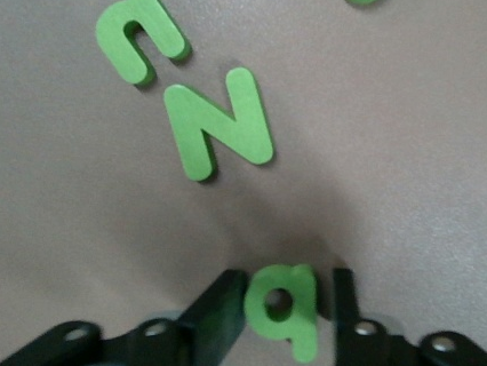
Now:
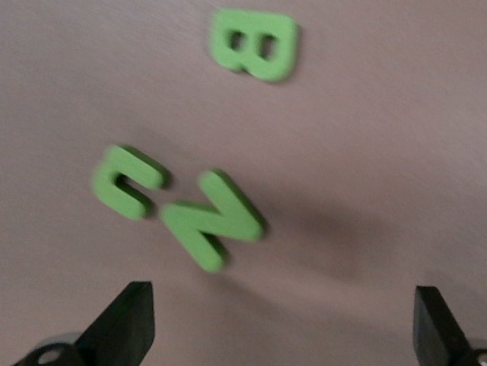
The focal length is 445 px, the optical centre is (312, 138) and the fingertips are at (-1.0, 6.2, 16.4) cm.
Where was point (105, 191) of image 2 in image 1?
[111, 37]
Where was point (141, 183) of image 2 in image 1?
[158, 47]
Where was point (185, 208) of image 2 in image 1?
[197, 98]
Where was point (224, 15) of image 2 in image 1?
out of view
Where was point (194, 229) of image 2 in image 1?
[197, 125]
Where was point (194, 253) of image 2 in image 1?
[184, 151]
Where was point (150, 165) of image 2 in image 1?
[178, 31]
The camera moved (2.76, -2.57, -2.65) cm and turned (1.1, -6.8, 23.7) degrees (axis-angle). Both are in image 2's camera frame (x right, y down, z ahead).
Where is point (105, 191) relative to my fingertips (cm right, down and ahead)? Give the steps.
In image 1: (111, 37)
Lens distortion: small
With the camera's turn undone = (111, 37) rotated by (-1.1, 6.8, -23.7) degrees = (150, 125)
Shift in y = 125 - 191 = -66 px
Pixels from centre = 125 - 138 = -13 px
Depth = (focal length · move down - pixels from centre · move ahead) / shift = (445 · (-2.57) - (-13) · (-2.65)) / (-66) = (-1143.65 - 34.45) / (-66) = -1178.1 / (-66) = 17.8 cm
Right of the camera = (x - centre x) · depth / focal length = (105 - 312) · 17.8 / 445 = -8.3 cm
Down from the camera = (y - centre y) · depth / focal length = (191 - 138) · 17.8 / 445 = 2.1 cm
Offset = (right, down, depth) - fingertips = (-8.3, 2.1, 17.8) - (-1.0, 6.2, 16.4) = (-7.3, -4.1, 1.4) cm
Between the fingers? no
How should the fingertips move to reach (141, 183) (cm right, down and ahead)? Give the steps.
In image 1: (158, 47)
Lens distortion: small
With the camera's turn undone = (158, 47) rotated by (-1.1, 6.8, -23.7) degrees = (193, 115)
Shift in y = 115 - 183 = -68 px
Pixels from centre = 115 - 138 = -23 px
Depth = (focal length · move down - pixels from centre · move ahead) / shift = (445 · (-2.57) - (-23) · (-2.65)) / (-68) = (-1143.65 - 60.95) / (-68) = -1204.6 / (-68) = 17.7 cm
Right of the camera = (x - centre x) · depth / focal length = (141 - 312) · 17.7 / 445 = -6.8 cm
Down from the camera = (y - centre y) · depth / focal length = (183 - 138) · 17.7 / 445 = 1.8 cm
Offset = (right, down, depth) - fingertips = (-6.8, 1.8, 17.7) - (-1.0, 6.2, 16.4) = (-5.8, -4.4, 1.3) cm
Between the fingers? no
